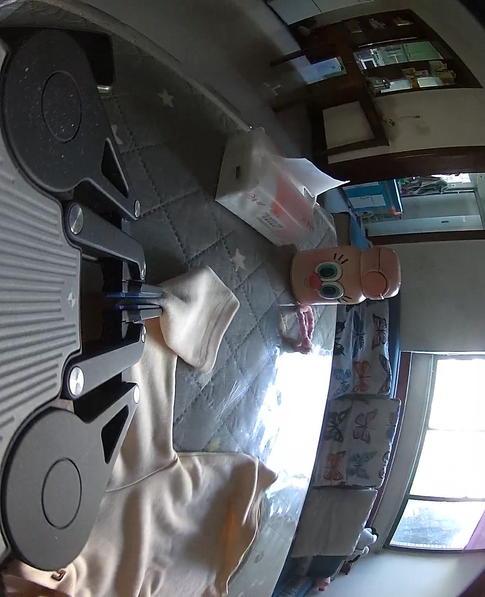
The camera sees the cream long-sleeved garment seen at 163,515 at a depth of 208 millimetres.
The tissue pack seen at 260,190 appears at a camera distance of 244 millimetres.
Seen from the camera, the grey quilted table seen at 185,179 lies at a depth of 243 millimetres.
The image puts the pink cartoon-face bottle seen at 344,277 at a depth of 336 millimetres.
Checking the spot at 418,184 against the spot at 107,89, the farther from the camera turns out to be the spot at 418,184.
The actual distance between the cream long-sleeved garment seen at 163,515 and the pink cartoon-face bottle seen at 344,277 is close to 346 millimetres.
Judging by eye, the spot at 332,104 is 2232 millimetres from the camera.
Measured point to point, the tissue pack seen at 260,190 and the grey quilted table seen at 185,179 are 71 millimetres apart.
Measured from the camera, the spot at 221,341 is 279 millimetres away.
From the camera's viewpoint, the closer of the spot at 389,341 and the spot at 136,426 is the spot at 136,426.
